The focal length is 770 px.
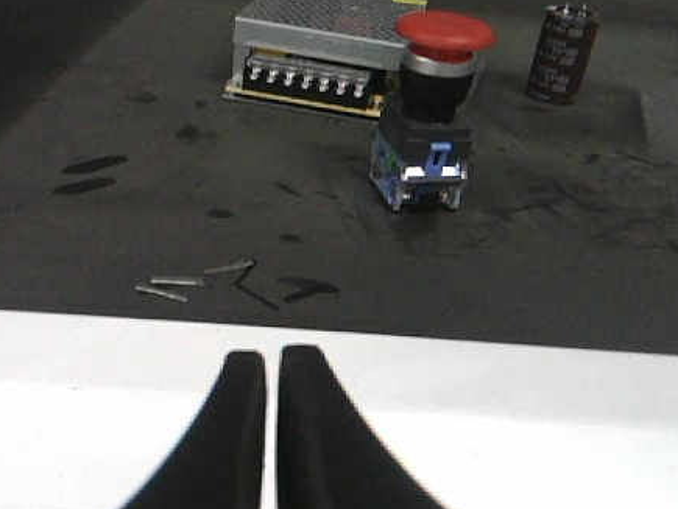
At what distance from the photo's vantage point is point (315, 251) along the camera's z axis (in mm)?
295

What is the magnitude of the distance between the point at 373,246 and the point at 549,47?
220 mm

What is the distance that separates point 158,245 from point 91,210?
0.036 metres

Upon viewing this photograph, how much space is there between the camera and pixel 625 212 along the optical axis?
0.355m

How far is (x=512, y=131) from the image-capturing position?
1.382 ft

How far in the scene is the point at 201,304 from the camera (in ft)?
0.845

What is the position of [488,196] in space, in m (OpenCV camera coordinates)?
(0.067, -0.026, 0.353)

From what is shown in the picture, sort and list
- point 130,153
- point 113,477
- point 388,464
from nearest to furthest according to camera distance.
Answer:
1. point 388,464
2. point 113,477
3. point 130,153

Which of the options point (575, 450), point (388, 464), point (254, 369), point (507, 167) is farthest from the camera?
point (507, 167)

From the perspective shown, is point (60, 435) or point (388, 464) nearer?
point (388, 464)

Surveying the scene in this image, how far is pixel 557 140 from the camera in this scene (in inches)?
16.44

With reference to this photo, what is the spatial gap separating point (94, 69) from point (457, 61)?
228 millimetres

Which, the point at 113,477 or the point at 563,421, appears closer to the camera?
the point at 113,477

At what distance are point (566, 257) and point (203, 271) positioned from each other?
0.474 feet

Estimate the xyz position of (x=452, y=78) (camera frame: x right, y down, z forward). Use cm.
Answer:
(4.4, -6.8, 30.0)

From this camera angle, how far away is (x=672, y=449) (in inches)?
7.88

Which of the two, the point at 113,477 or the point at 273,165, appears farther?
the point at 273,165

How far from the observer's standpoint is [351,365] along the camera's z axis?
0.207 m

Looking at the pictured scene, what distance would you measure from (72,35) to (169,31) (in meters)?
0.064

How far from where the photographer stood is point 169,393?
0.194 meters

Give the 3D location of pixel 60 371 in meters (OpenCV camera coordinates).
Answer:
(-0.072, 0.030, 0.196)

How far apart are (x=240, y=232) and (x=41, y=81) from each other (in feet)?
0.601

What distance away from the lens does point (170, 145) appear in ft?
1.168
